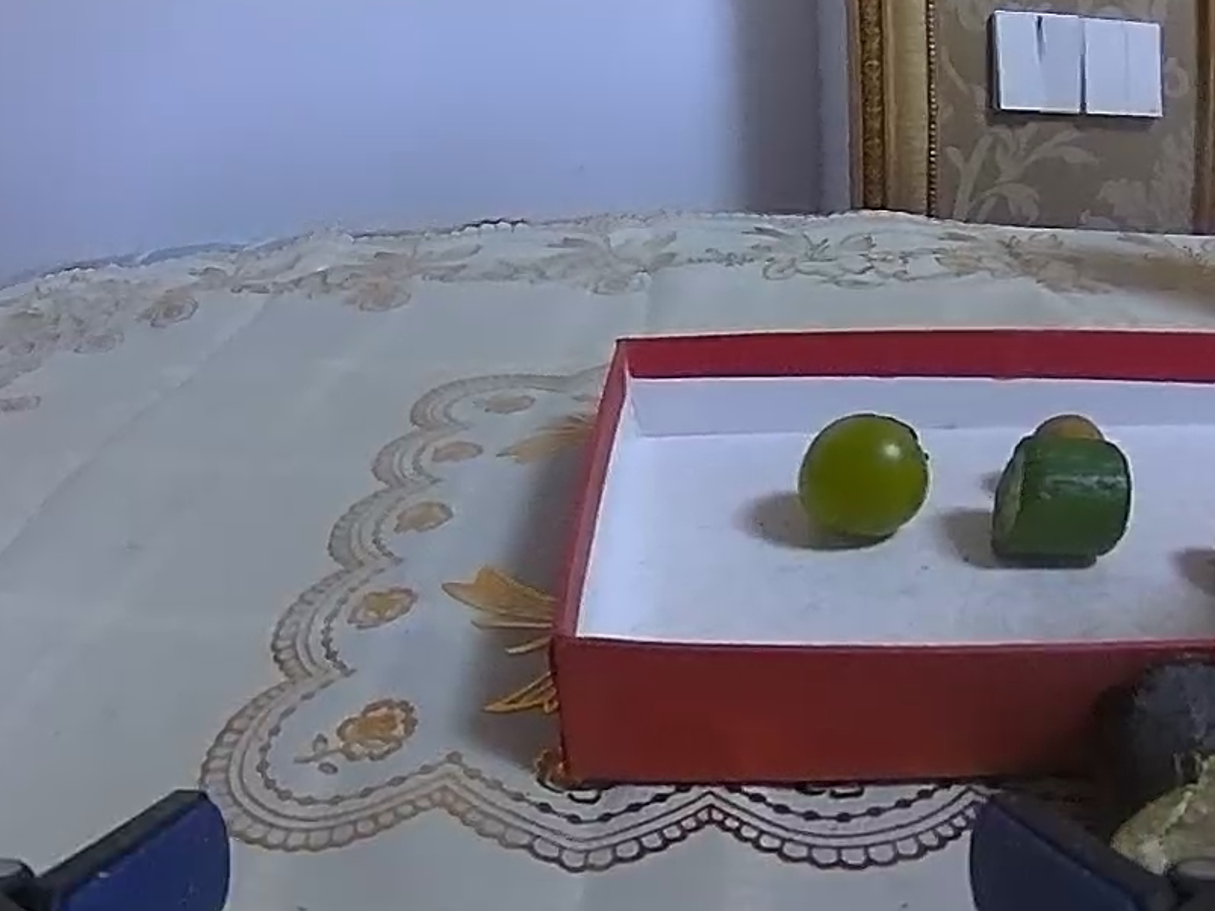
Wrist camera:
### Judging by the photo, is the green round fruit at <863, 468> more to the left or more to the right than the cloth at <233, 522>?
right

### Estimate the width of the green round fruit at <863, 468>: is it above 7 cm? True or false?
false

